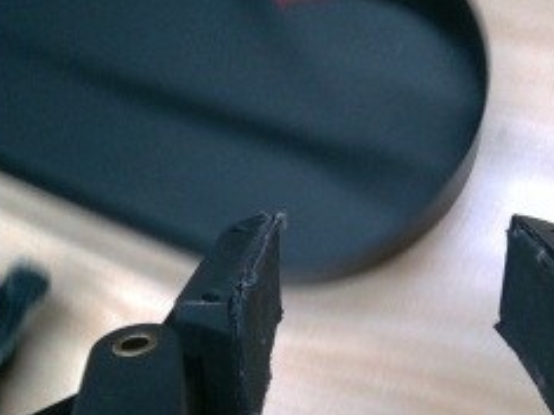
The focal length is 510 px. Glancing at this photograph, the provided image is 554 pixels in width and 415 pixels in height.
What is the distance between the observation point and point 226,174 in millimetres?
224

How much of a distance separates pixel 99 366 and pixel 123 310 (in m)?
0.158

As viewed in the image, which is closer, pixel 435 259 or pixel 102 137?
pixel 435 259

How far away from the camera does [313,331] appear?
191 millimetres

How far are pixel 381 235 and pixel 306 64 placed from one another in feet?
0.288

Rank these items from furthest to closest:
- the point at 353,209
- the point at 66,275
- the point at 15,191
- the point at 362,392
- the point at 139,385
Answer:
the point at 15,191, the point at 66,275, the point at 353,209, the point at 362,392, the point at 139,385

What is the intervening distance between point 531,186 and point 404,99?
6.3cm

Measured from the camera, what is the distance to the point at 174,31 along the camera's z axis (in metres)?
0.260

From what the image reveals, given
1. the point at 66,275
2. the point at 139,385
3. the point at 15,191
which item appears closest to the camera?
the point at 139,385

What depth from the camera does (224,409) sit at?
3.03 inches

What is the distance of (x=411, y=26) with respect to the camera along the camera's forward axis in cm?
22.3

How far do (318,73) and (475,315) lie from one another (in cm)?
12.3

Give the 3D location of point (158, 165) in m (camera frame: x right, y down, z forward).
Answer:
(-0.051, -0.018, 0.235)

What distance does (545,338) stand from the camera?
8.0 centimetres

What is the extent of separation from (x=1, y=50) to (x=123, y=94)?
0.083 m

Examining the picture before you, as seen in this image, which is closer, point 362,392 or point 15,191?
point 362,392

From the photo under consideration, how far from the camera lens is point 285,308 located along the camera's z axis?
0.197 meters

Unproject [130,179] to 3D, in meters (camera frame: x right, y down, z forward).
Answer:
(-0.063, -0.012, 0.238)

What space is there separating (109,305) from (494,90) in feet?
0.600

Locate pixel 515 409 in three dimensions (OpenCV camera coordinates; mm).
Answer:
(81, 69, 160)

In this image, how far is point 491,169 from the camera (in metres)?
0.192

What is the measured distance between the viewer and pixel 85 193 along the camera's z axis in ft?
0.795

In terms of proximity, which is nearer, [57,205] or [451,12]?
[451,12]
